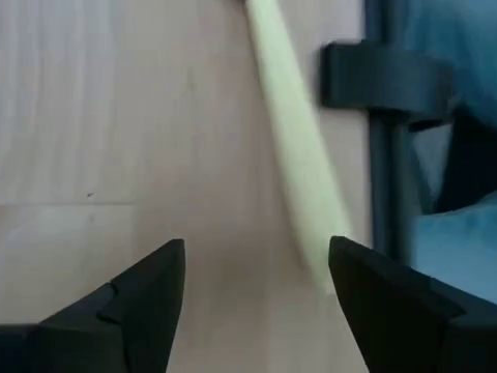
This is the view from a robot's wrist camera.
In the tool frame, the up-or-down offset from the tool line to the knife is 1 in up.
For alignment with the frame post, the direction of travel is right.
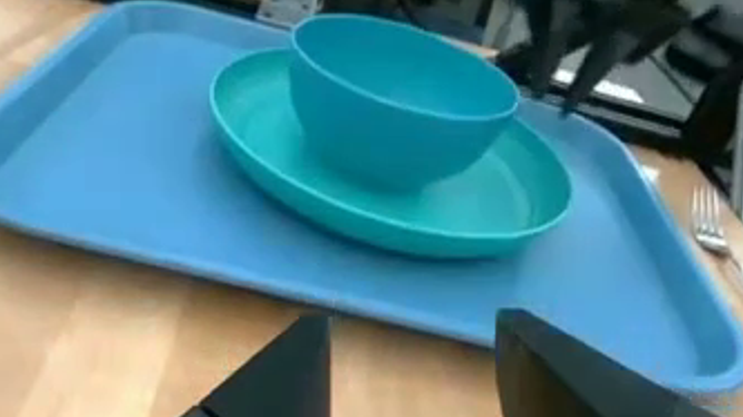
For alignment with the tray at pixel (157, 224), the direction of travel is left.
